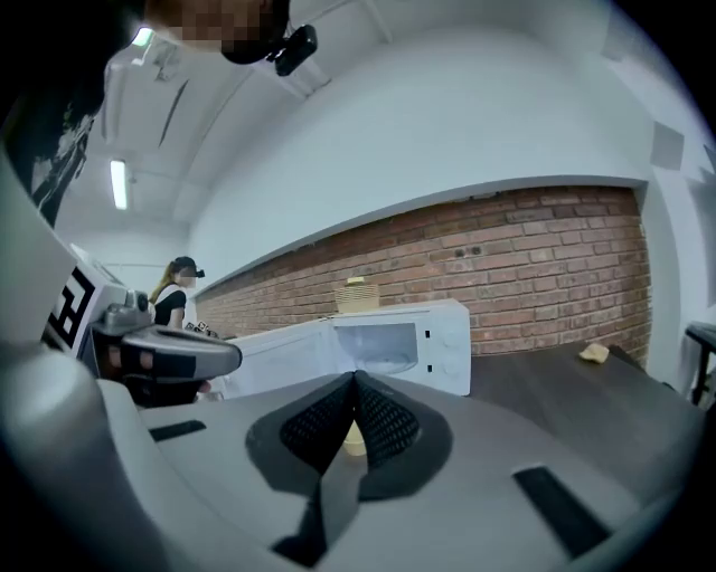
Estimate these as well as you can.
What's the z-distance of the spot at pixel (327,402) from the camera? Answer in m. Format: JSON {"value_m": 0.079}
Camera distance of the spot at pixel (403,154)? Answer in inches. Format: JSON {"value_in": 22.9}
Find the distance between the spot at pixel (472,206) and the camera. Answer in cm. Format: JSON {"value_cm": 57.7}
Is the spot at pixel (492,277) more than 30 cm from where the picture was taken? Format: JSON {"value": true}
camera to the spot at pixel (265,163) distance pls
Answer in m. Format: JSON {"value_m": 1.071}
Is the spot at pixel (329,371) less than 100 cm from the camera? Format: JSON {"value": true}
